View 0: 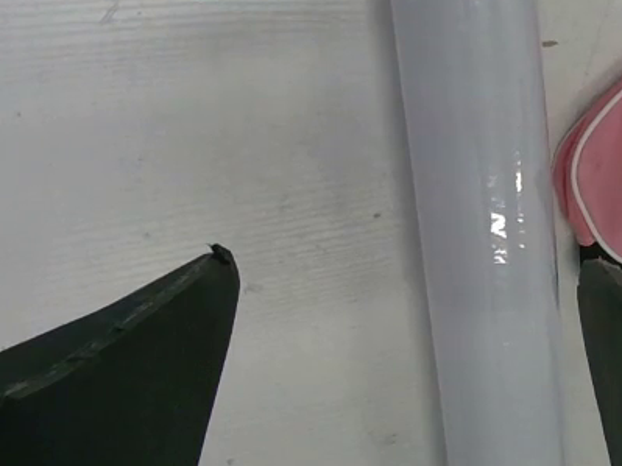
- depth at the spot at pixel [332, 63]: 324 mm
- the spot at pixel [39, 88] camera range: 314 mm
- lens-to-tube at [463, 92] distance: 307 mm
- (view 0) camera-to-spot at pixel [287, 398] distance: 373 mm
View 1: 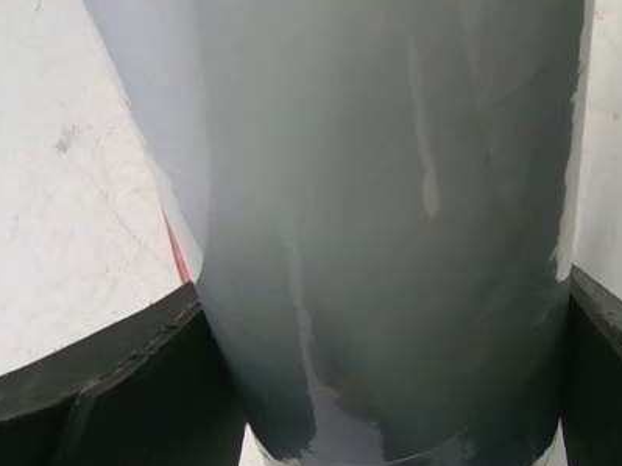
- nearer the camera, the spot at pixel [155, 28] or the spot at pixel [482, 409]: the spot at pixel [155, 28]
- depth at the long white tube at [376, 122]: 70 mm
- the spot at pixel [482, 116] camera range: 72 mm
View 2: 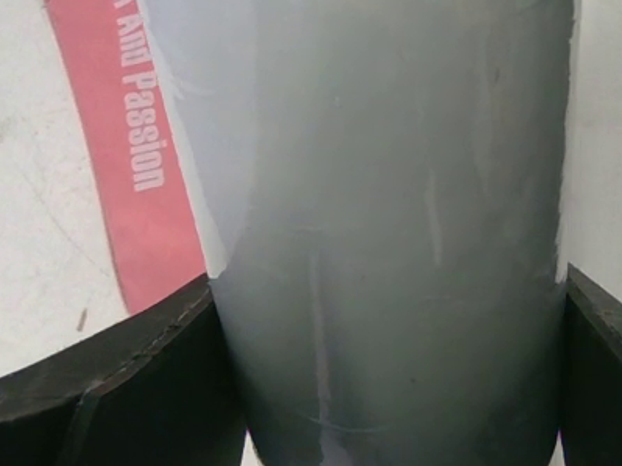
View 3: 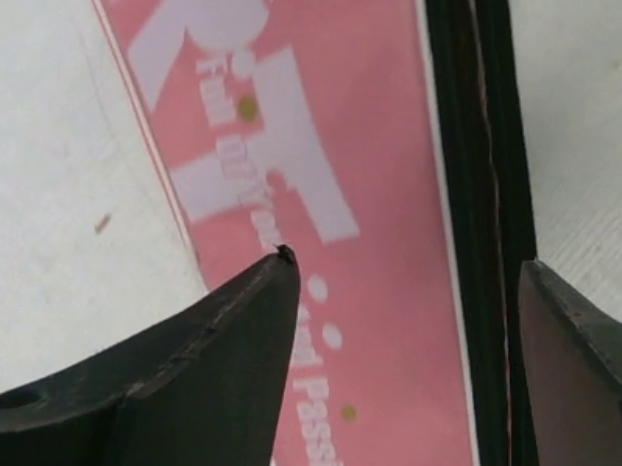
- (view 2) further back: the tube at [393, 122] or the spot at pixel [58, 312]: the spot at pixel [58, 312]
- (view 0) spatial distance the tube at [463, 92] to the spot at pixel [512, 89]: 24 mm
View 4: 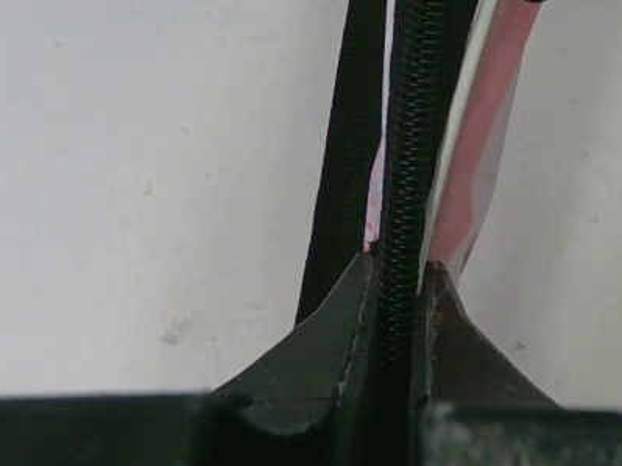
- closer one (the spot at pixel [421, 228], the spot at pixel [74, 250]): the spot at pixel [421, 228]
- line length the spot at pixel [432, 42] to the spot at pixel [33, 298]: 439 mm
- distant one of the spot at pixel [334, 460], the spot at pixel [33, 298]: the spot at pixel [33, 298]
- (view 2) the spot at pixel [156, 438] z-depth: 97 mm
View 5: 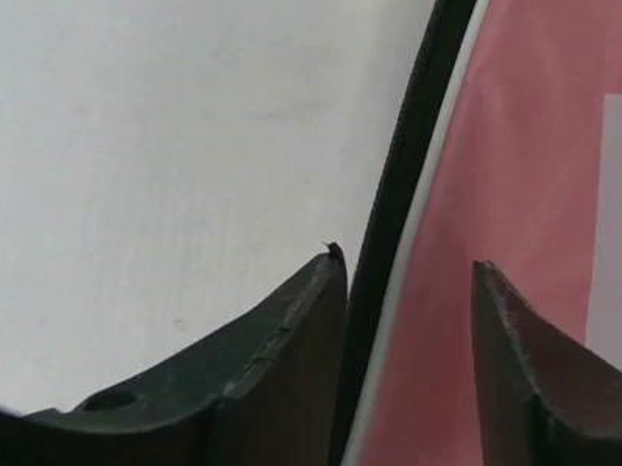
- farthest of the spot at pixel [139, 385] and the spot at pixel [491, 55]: the spot at pixel [491, 55]
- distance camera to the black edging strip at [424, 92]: 217 mm
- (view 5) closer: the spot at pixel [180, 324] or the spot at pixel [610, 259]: the spot at pixel [610, 259]
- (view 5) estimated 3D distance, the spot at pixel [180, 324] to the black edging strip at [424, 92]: 120 mm
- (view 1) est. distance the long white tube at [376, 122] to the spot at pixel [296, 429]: 59 mm
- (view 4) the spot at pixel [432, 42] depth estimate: 122 mm
